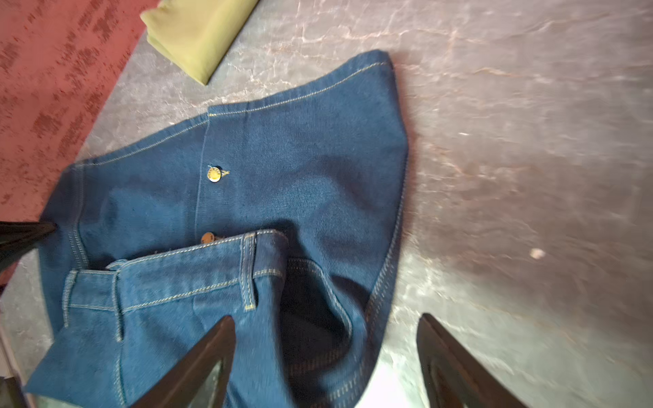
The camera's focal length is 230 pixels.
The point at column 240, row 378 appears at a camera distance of 6.3 in.
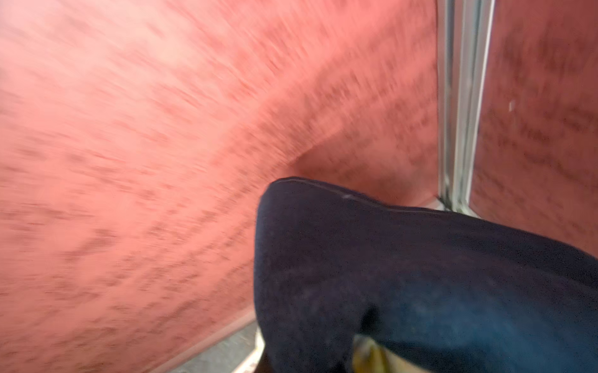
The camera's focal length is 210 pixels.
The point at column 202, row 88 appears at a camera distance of 7.4 in.
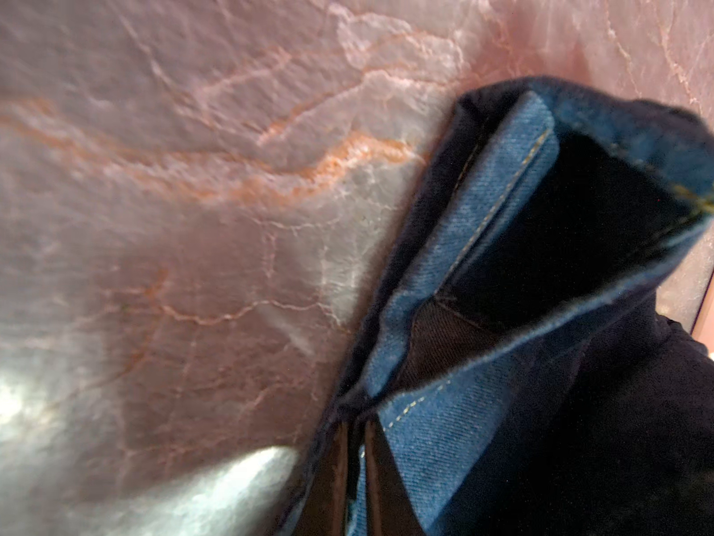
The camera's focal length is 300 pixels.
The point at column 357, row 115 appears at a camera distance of 3.1 in.
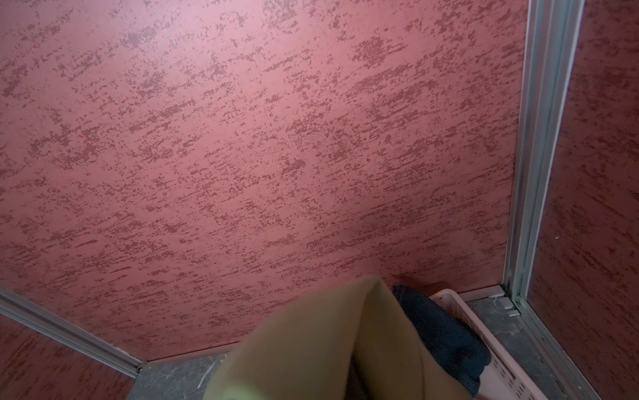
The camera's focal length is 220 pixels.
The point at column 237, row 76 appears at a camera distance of 11.9 in.
